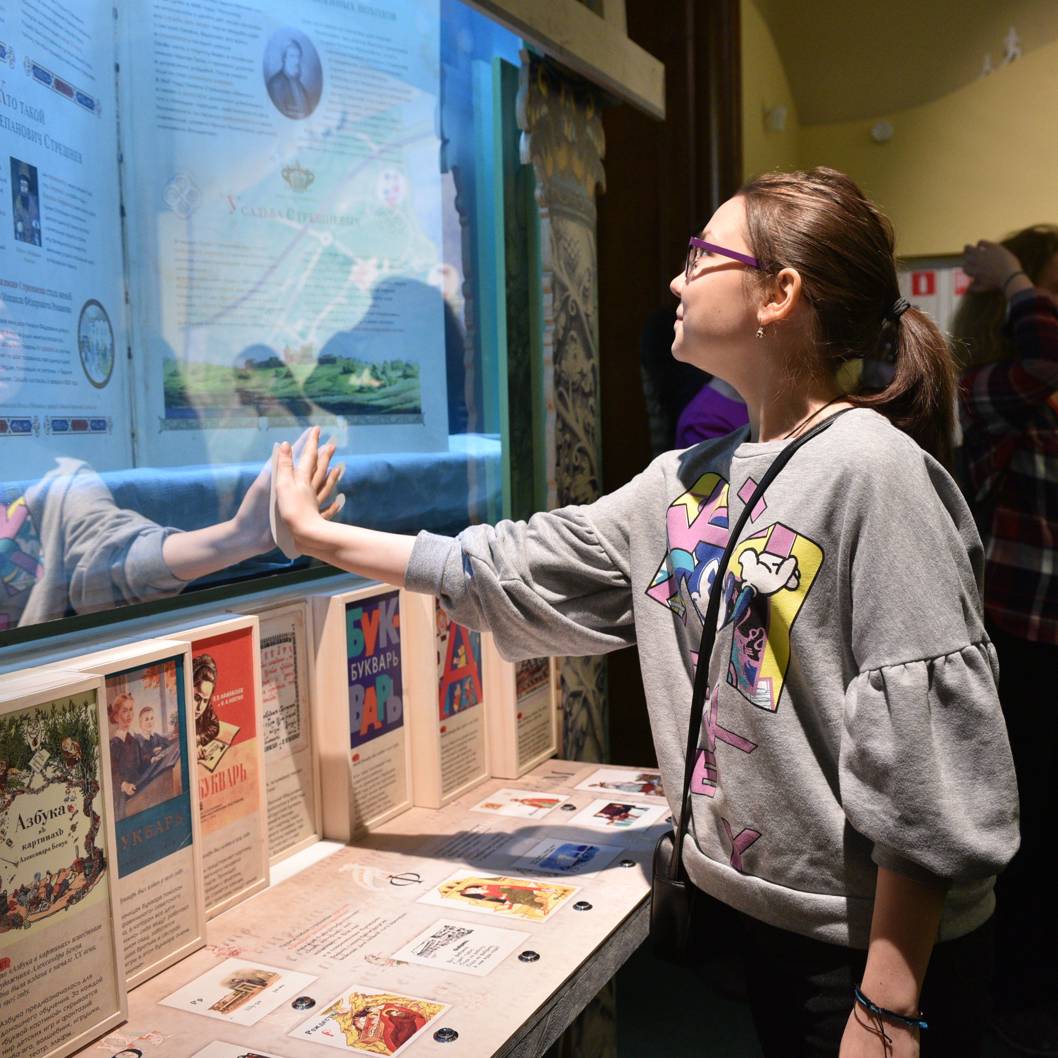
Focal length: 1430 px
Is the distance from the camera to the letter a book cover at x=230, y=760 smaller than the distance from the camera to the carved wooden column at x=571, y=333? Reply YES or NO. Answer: YES
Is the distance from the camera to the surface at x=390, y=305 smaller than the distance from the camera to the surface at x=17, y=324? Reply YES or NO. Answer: NO
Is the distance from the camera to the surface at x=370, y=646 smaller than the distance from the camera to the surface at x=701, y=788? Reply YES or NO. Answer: NO
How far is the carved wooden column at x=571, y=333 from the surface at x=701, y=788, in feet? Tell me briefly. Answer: From the carved wooden column at x=571, y=333 to the surface at x=701, y=788 it is 2.6 feet.
